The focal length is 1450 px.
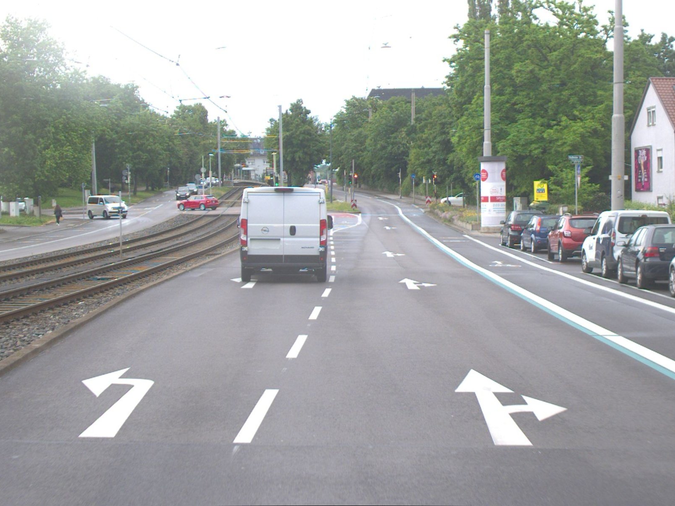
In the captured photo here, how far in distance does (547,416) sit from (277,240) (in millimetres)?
21462

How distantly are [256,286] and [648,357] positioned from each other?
1584 cm

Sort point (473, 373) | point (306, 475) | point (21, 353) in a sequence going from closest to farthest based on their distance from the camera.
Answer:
1. point (306, 475)
2. point (473, 373)
3. point (21, 353)

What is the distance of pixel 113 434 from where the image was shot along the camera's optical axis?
33.7 feet

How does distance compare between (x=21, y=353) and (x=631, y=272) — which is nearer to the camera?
(x=21, y=353)

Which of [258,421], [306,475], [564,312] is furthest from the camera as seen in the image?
[564,312]

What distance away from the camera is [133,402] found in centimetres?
1210

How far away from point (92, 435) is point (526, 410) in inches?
143

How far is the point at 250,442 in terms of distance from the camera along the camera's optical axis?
1000cm

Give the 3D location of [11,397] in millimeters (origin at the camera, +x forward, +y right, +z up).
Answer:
(12593, -2838, -1250)

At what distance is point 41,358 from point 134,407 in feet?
13.6

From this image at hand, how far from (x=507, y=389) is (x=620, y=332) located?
23.7 feet

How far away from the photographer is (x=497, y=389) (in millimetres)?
13153

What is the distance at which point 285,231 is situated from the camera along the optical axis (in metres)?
32.7

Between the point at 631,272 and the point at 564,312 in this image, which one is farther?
the point at 631,272

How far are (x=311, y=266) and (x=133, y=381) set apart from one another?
1937 centimetres

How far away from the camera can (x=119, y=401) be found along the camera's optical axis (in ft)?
39.5

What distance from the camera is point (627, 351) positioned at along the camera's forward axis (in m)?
17.0

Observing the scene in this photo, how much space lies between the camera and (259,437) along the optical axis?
33.6ft

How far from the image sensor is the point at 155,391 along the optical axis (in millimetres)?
12807

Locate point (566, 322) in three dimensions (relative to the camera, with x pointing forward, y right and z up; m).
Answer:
(21.70, 3.44, -1.03)

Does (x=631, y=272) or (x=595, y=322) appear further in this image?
(x=631, y=272)

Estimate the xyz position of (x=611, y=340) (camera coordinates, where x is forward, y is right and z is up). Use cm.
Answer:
(1849, 351, -111)
